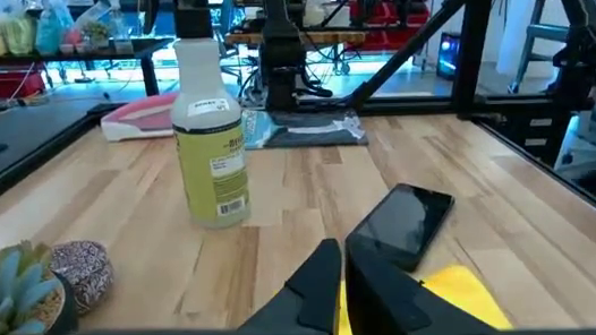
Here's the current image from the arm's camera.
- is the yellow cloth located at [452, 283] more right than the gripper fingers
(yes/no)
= Yes
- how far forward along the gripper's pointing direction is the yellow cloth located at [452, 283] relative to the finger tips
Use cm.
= 17.4
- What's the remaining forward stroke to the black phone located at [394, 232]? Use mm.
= 255
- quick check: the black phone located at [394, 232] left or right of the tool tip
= right
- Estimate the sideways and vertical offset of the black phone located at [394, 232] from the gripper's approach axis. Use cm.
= right 7.7 and down 11.3
